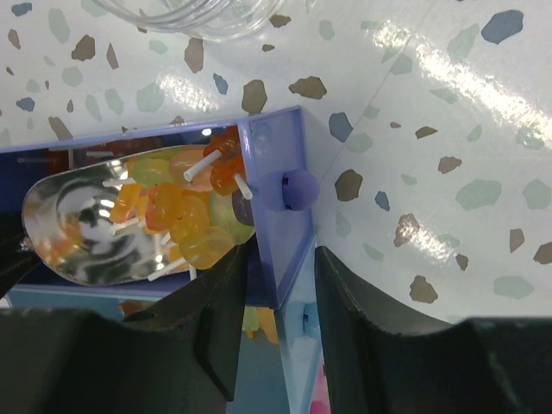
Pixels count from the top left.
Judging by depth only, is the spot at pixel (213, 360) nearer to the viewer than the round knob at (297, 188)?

yes

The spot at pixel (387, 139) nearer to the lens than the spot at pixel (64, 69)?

yes

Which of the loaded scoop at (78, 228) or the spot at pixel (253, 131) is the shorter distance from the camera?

spot at pixel (253, 131)

